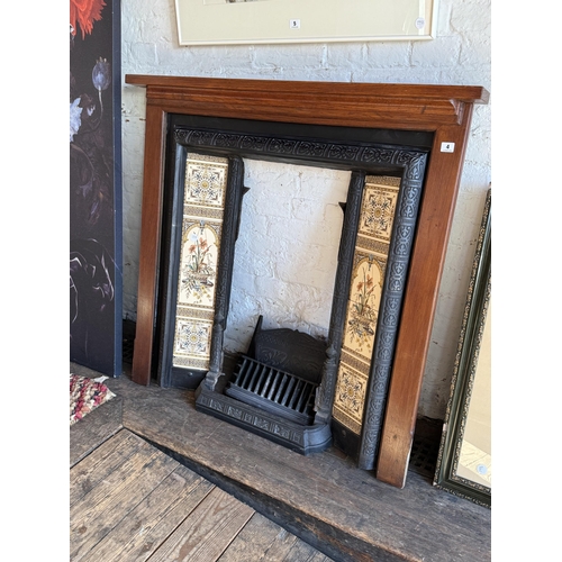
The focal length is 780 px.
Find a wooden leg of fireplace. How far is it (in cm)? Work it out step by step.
Position in the image: (420, 301)
Edges: (390, 483), (471, 106)
Span in pixels = √((471 − 390)² + (483 − 106)²) = 386 px
Actual span ≈ 108.0 cm
Depth = focal length × actual span / span in pixels = 780 × 108.0 / 386 = 218.2 cm
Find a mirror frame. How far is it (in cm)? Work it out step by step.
Position in the image: (468, 371)
Edges: (454, 492), (490, 189)
Span in pixels = √((490 − 454)² + (492 − 189)²) = 305 px
Actual span ≈ 86.7 cm
Depth = focal length × actual span / span in pixels = 780 × 86.7 / 305 = 221.7 cm
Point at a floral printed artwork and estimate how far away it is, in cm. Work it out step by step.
Position in the image: (364, 298)
Edges: (346, 426), (382, 177)
Span in pixels = √((382 − 346)² + (426 − 177)²) = 252 px
Actual span ≈ 74.2 cm
Depth = focal length × actual span / span in pixels = 780 × 74.2 / 252 = 229.7 cm
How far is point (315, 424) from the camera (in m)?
2.418
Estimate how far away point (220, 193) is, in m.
2.495
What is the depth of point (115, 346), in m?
2.703
